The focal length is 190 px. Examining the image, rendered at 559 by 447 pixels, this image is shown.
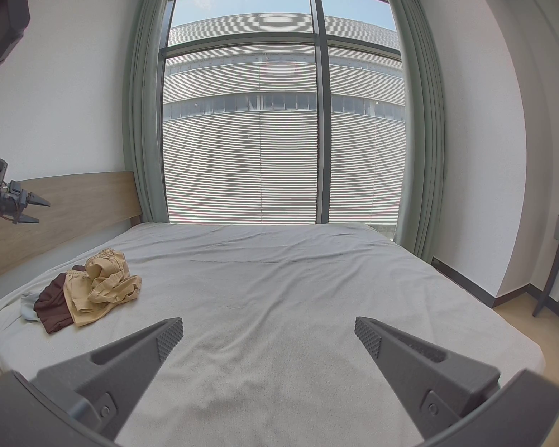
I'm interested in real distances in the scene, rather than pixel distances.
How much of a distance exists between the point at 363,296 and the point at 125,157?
76.98 inches

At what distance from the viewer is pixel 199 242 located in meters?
1.043

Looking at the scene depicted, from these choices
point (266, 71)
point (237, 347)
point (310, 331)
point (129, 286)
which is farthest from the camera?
point (266, 71)

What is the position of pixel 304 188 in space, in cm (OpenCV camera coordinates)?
(21.4, -30.6, 159.7)

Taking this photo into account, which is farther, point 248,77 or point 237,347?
point 248,77

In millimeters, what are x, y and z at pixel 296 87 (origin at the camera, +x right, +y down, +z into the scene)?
(157, -1171, 1386)

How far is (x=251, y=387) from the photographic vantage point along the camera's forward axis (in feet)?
0.935

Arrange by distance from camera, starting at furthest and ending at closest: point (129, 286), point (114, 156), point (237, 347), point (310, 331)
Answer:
point (114, 156) → point (129, 286) → point (310, 331) → point (237, 347)

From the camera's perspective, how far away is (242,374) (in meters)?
0.313

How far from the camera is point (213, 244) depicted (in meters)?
1.023

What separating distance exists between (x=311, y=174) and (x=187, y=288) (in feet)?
4.344

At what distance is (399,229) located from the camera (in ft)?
4.822

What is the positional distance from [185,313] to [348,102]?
5.737 feet

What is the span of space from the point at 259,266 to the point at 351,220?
1.061 meters

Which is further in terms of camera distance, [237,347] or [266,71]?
[266,71]

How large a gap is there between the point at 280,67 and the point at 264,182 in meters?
1.047

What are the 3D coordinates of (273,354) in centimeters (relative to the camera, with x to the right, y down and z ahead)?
(-0.9, 29.5, 36.5)

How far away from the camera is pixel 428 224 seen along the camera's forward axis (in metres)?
1.401

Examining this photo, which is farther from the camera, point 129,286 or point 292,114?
point 292,114

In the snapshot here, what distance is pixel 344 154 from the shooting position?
1.430 m

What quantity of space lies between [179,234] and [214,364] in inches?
41.22

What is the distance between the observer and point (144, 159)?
126.7 centimetres

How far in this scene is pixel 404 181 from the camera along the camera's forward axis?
4.596ft
